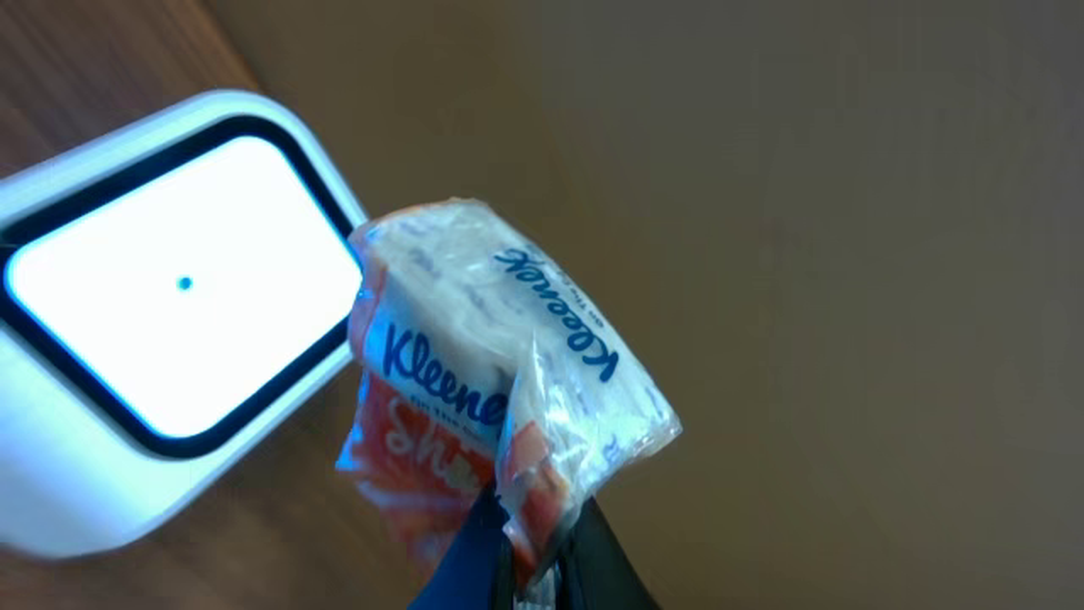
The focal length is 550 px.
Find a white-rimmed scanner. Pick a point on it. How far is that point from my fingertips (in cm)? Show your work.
Where the fingertips would meet: at (535, 504), depth ≈ 9.5 cm
White-rimmed scanner: at (182, 273), depth ≈ 14.8 cm
Forward = object depth − fingertip depth = 14.8 − 9.5 = 5.3 cm
Right of the fingertips ≈ -9.6 cm
Down from the fingertips ≈ -4.3 cm
Total distance = √(forward² + right² + down²) = √(5.3² + (-9.6)² + (-4.3)²) = 11.8 cm
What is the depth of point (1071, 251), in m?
0.19
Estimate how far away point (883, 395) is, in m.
0.25
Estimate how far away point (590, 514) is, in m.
0.08
